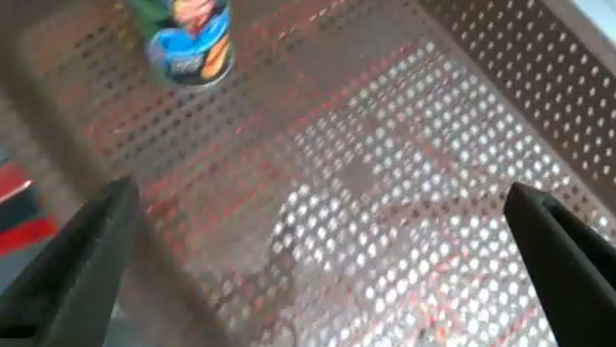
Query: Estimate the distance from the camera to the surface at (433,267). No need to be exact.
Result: About 0.35 m.
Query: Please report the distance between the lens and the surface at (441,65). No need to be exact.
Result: 0.40 m from the camera.
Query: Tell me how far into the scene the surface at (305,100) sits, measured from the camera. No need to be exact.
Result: It's 0.38 m away.
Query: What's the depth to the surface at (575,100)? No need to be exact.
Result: About 0.35 m.
